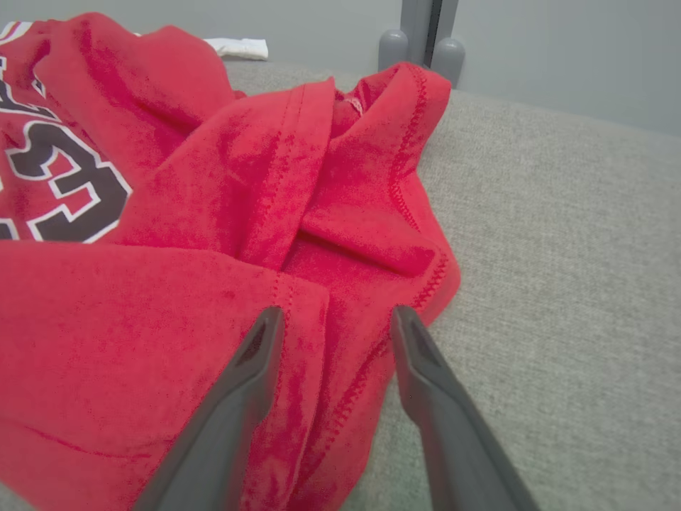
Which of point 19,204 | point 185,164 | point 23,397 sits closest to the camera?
point 23,397

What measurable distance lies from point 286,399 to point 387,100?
0.395 feet

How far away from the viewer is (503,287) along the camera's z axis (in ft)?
0.41

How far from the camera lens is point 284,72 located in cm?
23.0

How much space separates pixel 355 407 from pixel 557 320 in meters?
0.07

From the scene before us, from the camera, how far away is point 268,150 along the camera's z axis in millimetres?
128

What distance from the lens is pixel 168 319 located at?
99 mm

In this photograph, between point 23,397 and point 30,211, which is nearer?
point 23,397

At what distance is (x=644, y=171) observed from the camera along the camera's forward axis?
16.5 cm

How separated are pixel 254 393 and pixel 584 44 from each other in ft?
1.73

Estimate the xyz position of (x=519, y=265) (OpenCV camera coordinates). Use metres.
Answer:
(0.067, 0.004, 0.132)

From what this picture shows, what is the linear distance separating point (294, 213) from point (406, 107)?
2.61 inches

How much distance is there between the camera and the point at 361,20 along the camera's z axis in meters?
0.48

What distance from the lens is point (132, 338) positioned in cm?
9.7

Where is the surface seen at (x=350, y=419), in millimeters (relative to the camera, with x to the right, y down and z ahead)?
(3, 48, 98)

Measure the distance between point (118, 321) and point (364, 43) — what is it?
518mm

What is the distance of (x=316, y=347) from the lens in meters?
0.10

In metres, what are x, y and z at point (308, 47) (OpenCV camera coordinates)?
(-0.047, -0.302, 0.532)

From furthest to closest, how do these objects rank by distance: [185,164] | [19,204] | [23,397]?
[19,204] > [185,164] > [23,397]

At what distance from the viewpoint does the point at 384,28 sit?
0.48 meters

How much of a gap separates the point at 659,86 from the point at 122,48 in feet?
1.79

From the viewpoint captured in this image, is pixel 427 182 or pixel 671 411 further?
pixel 427 182
